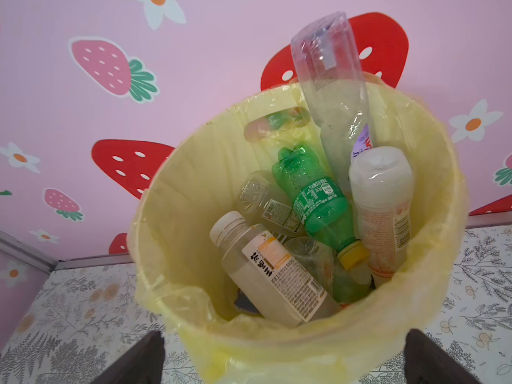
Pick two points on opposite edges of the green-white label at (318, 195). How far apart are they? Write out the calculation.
Real span: about 5.7 cm
Opposite edges: (294, 211), (336, 184)
Span in pixels = sqrt((336 - 294)^2 + (211 - 184)^2) = 50 px
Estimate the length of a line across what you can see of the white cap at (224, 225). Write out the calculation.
Real span: about 4.3 cm
Opposite edges: (210, 239), (239, 213)
Span in pixels = sqrt((239 - 210)^2 + (239 - 213)^2) = 39 px
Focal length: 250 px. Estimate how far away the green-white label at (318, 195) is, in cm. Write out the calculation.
Depth = focal length * real span / span in pixels = 250 * 5.7 / 50 = 28.5 cm
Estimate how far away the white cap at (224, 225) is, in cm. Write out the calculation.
Depth = focal length * real span / span in pixels = 250 * 4.3 / 39 = 27.6 cm
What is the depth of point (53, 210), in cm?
53.4
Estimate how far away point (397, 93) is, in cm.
22.2
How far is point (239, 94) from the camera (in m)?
0.328
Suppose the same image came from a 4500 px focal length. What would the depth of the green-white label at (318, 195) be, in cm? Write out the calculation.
Depth = focal length * real span / span in pixels = 4500 * 5.7 / 50 = 513.0 cm
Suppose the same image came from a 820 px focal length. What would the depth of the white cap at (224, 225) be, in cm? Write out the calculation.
Depth = focal length * real span / span in pixels = 820 * 4.3 / 39 = 90.4 cm
